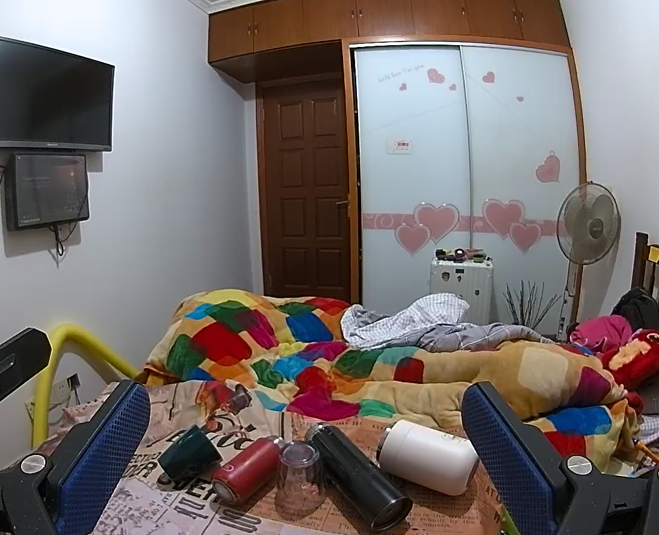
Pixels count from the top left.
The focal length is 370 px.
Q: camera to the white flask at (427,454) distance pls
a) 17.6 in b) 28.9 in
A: a) 17.6 in
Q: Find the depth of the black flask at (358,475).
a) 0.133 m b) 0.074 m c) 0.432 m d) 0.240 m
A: c) 0.432 m
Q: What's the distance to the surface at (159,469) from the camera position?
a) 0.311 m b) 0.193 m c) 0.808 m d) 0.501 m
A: d) 0.501 m
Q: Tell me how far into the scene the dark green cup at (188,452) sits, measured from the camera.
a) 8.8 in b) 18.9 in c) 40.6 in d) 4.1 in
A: b) 18.9 in
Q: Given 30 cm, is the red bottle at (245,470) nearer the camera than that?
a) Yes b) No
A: b) No
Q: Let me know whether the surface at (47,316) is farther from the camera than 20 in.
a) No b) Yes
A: b) Yes
